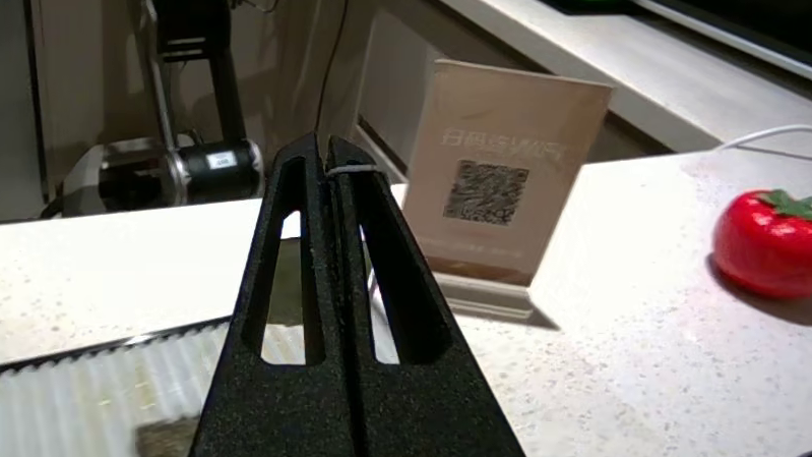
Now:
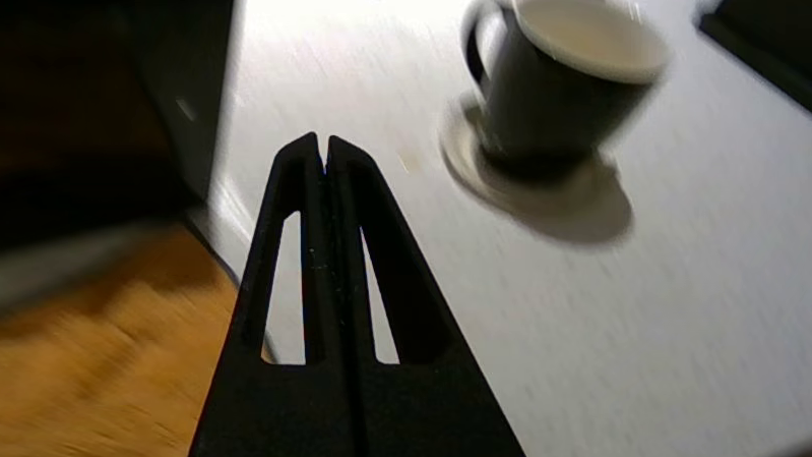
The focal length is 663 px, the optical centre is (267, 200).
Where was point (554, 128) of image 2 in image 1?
out of view
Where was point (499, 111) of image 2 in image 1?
out of view
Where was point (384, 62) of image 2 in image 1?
out of view
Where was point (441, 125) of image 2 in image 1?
out of view
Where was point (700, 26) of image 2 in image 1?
out of view
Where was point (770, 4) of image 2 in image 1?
out of view
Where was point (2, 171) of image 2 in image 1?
out of view
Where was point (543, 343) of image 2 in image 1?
out of view
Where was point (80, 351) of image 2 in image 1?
out of view
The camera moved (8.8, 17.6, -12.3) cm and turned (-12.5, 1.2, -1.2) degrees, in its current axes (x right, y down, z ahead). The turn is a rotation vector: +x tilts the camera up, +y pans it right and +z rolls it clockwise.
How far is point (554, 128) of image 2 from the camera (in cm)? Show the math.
Match in image 1: out of view, so can't triangulate
Depth ~ 37.9 cm
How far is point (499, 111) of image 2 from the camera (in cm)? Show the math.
Match in image 1: out of view, so can't triangulate
Depth ~ 40.3 cm
